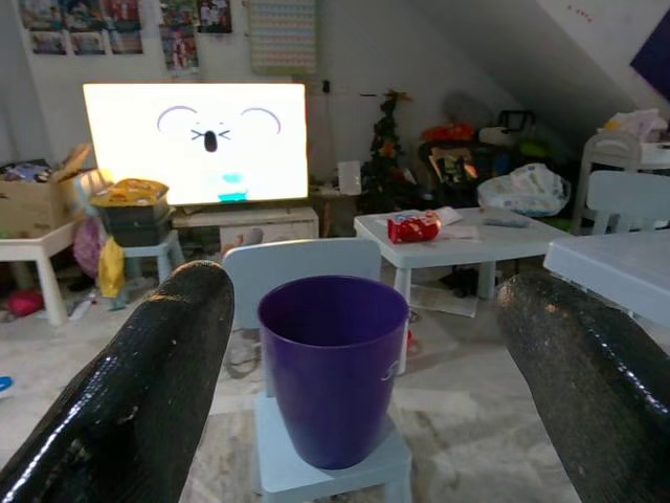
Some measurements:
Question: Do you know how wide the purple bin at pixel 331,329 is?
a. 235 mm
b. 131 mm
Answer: a

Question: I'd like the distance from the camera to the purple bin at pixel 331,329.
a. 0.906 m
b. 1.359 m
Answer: a

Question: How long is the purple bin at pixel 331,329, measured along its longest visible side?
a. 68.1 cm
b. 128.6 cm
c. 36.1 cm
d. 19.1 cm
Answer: c

